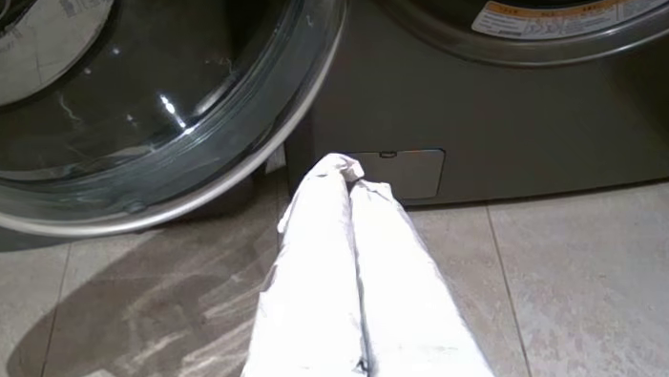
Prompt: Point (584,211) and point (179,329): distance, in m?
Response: approx. 0.667 m

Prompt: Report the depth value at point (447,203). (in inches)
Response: approx. 40.2 in

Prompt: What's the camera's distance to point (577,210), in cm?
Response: approx. 103.4 cm

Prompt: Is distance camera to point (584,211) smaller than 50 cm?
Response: nope

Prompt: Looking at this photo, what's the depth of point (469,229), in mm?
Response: approx. 1010 mm

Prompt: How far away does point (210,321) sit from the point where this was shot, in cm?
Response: approx. 91.0 cm

